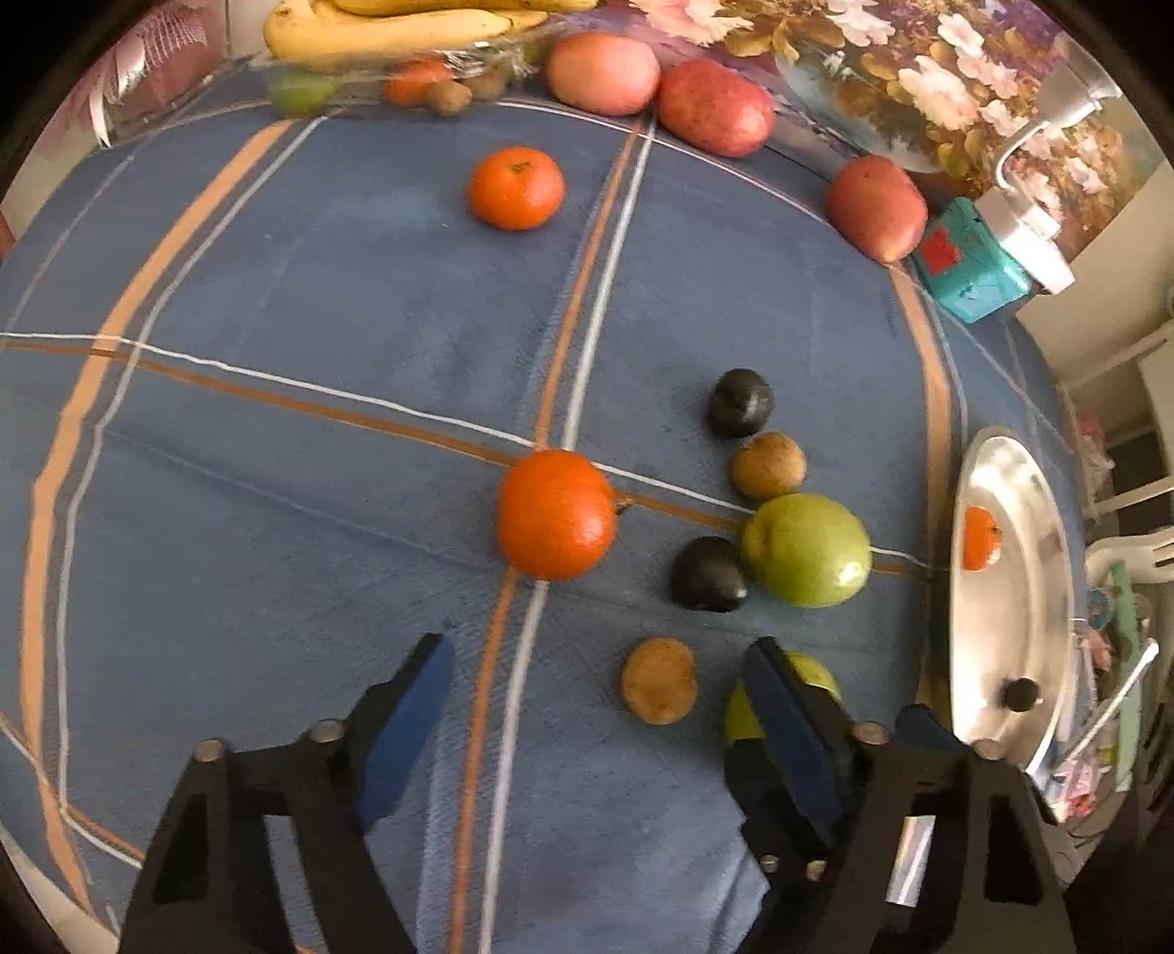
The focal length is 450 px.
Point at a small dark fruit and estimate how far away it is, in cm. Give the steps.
Location: (706, 577)
Endpoints: (708, 536), (708, 610)
Span in pixels = 610 - 536 = 74 px
Real span ~ 2.3 cm
Distance from the camera = focal length * real span / span in pixels = 450 * 2.3 / 74 = 14.0 cm
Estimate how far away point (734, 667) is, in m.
0.145
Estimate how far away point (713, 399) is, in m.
0.154
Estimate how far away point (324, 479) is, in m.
0.123
